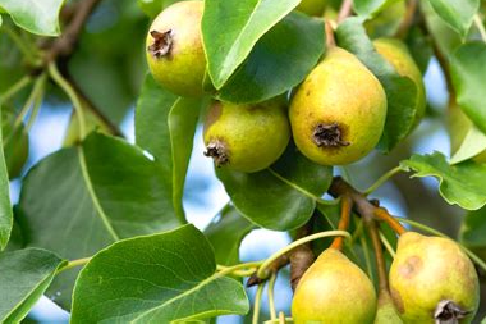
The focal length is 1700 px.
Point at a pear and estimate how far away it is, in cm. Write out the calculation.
Position in the image: (338, 110)
Endpoints: (328, 164), (349, 53)
Size in the image = sqrt((349 - 328)^2 + (164 - 53)^2) = 113 px
Actual size: about 4.8 cm
Distance from the camera = focal length * actual size / size in the image = 1700 * 4.8 / 113 = 72.2 cm
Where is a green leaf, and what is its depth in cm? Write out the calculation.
Position in the image: (94, 201)
Endpoints: (24, 234), (161, 168)
Size in the image = sqrt((161 - 24)^2 + (234 - 168)^2) = 152 px
Actual size: about 7.6 cm
Distance from the camera = focal length * actual size / size in the image = 1700 * 7.6 / 152 = 85.0 cm
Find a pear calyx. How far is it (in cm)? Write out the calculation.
Position in the image: (329, 136)
Endpoints: (313, 132), (349, 144)
Size in the image = sqrt((349 - 313)^2 + (144 - 132)^2) = 38 px
Actual size: about 1.6 cm
Distance from the camera = focal length * actual size / size in the image = 1700 * 1.6 / 38 = 71.6 cm
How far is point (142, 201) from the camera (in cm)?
84.2
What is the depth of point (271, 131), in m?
0.74
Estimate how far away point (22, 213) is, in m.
0.85
